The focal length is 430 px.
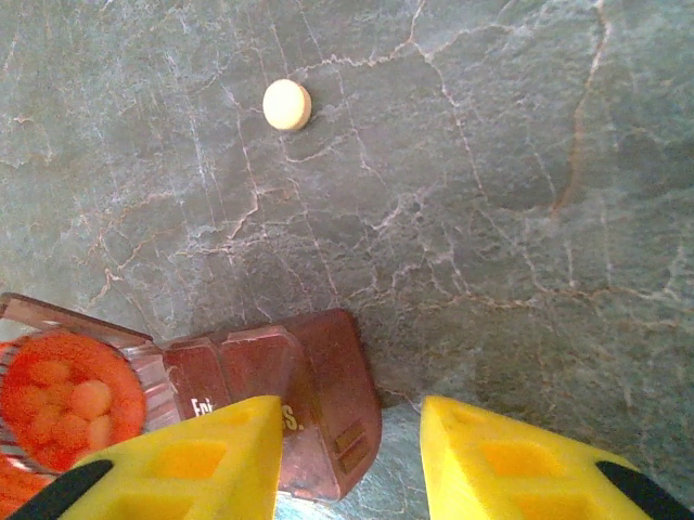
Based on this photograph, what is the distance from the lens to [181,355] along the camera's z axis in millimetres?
116

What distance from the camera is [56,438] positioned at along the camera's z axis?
10.7 centimetres

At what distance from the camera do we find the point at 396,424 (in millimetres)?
105

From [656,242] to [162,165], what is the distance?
13.9 cm

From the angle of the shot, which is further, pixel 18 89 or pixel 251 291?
pixel 18 89

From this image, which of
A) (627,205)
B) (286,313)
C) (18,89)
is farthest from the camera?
(18,89)

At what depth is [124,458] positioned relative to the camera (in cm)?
6.4

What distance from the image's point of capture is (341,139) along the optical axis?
9.8 centimetres

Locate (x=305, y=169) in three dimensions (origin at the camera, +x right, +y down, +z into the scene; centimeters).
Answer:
(-1.2, -2.2, 10.6)

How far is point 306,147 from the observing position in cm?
10.4

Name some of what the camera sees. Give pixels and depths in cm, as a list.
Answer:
- container (320, 395): 9.3 cm

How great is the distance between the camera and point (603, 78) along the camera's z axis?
66 millimetres

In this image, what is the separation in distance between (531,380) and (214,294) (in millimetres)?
99

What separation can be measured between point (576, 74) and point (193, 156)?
4.20 inches

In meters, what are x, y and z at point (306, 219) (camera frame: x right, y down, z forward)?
(-0.012, -0.010, 0.109)

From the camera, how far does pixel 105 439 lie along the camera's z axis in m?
0.112

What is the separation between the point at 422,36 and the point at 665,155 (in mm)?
47
